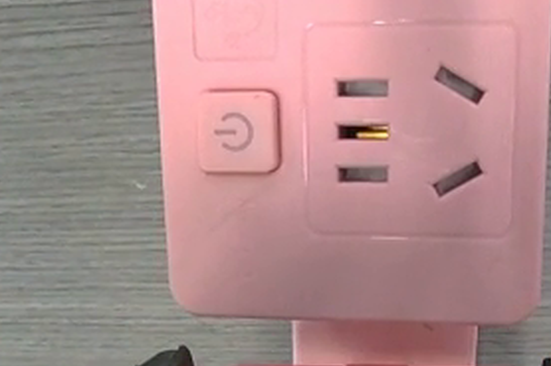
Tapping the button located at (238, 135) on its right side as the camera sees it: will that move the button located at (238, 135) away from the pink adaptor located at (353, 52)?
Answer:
yes
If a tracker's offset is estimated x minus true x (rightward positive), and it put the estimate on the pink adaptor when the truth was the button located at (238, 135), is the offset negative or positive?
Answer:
positive
